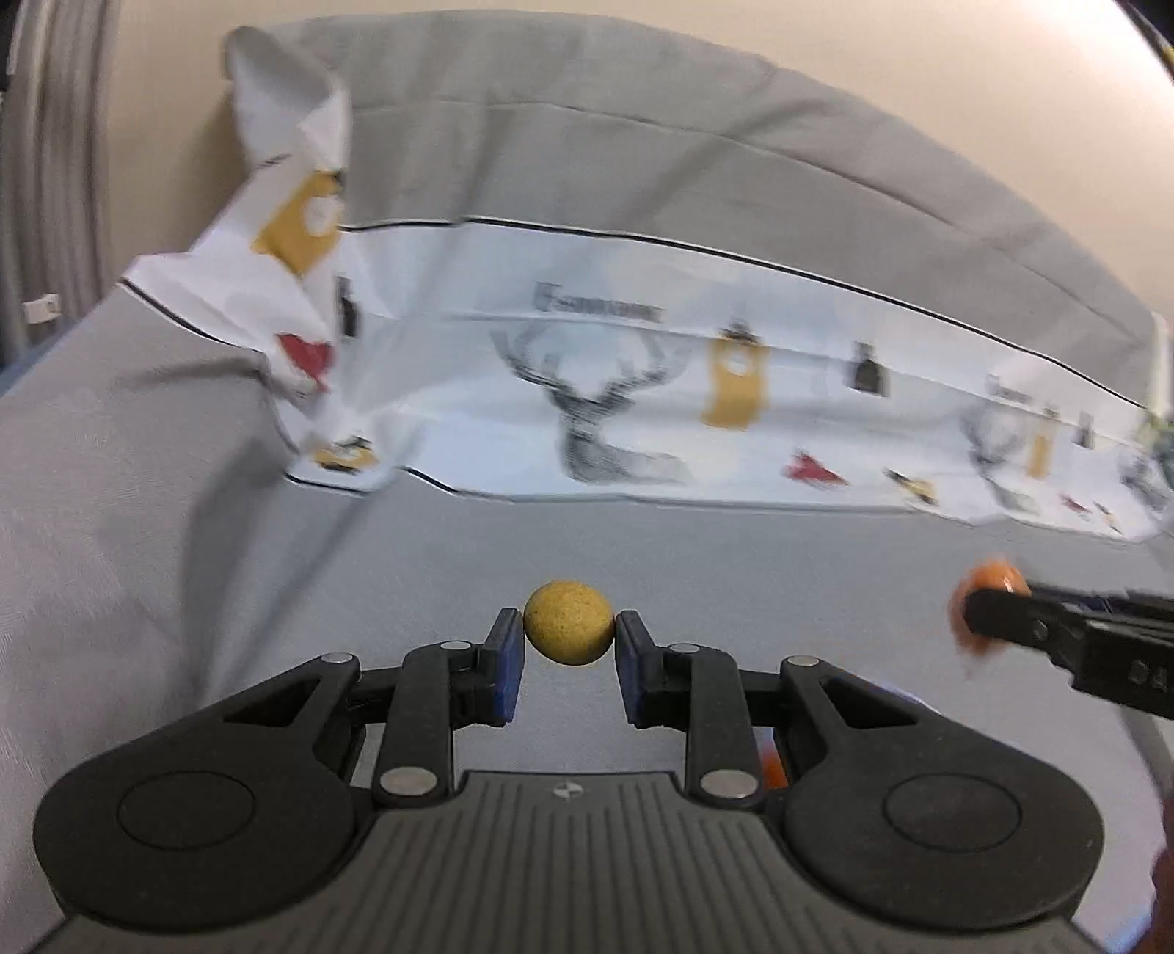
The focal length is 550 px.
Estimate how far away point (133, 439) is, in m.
0.200
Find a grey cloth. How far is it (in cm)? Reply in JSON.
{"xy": [169, 571], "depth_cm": 19.9}
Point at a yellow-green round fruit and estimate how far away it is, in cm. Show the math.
Location: (569, 621)
Edge pixels: (568, 580), (568, 664)
Apparent size = 664 - 580 = 84 px
Physical size ≈ 2.3 cm
Distance = focal length × physical size / apparent size = 550 × 2.3 / 84 = 15.1 cm
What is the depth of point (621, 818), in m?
0.055
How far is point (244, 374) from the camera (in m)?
0.299
